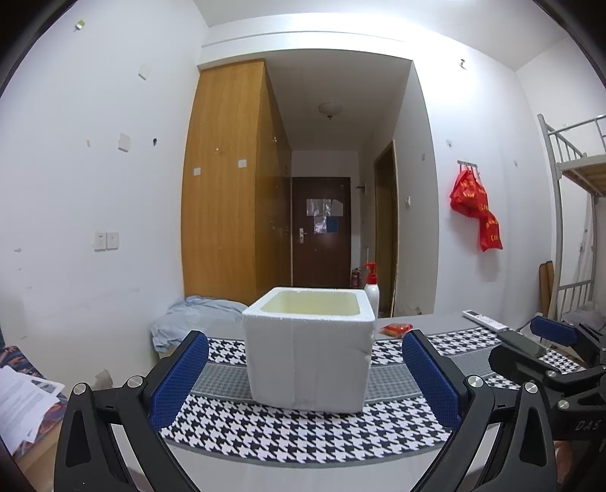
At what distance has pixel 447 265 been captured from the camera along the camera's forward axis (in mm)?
1424

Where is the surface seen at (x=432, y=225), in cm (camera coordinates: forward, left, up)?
(149.9, -92.9, 27.3)

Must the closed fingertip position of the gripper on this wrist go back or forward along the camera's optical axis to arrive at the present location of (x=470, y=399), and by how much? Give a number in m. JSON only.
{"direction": "back", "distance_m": 0.075}

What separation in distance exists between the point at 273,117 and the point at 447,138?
5.388 feet

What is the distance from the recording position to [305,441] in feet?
0.806

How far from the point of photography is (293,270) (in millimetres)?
4161

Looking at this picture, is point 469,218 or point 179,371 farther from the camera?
point 469,218

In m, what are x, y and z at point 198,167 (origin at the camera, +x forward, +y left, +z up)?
(1.515, 0.800, 0.724)

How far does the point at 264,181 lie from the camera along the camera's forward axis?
1.796 m

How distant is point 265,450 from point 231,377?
196mm

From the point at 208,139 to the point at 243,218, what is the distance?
0.704 m

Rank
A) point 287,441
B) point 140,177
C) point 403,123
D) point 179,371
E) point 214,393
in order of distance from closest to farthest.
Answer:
point 179,371
point 287,441
point 214,393
point 140,177
point 403,123

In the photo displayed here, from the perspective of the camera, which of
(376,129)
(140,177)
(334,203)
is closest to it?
(140,177)

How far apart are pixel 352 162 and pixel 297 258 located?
2.039 metres

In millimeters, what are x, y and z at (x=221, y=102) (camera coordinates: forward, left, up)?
(1448, 668, 1282)

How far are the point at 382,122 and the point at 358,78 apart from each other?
82.2cm

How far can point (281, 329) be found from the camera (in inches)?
11.69

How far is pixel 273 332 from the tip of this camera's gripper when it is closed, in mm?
183

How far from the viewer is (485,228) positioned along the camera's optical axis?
1308 mm

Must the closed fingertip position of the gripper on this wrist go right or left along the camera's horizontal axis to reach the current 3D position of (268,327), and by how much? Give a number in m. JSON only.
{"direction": "left", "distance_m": 0.048}

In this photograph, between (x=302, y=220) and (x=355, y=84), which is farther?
(x=302, y=220)

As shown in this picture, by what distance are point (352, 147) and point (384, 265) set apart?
222.7 centimetres

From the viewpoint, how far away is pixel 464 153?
1321 millimetres

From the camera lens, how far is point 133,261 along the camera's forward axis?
1.046 metres

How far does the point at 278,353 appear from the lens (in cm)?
30.2

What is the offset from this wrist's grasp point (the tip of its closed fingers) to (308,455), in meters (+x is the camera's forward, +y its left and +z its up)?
(0.088, -0.005, -0.207)
